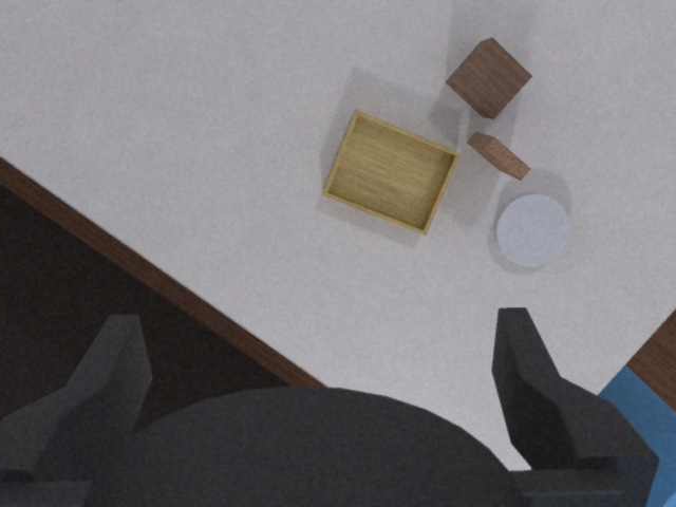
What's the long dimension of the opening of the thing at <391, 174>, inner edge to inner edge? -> 0.069 m
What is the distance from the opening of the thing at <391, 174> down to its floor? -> 0.014 m
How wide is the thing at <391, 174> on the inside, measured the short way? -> 0.054 m
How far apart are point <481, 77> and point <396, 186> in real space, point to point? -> 0.092 m
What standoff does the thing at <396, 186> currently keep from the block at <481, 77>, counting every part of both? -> 0.028 m
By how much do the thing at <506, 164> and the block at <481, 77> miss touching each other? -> 0.010 m
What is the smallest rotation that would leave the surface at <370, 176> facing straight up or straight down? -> 0 deg
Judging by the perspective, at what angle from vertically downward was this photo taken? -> 13 deg
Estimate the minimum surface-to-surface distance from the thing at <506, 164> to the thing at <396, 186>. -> 0.009 m
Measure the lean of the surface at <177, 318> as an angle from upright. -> 0 deg
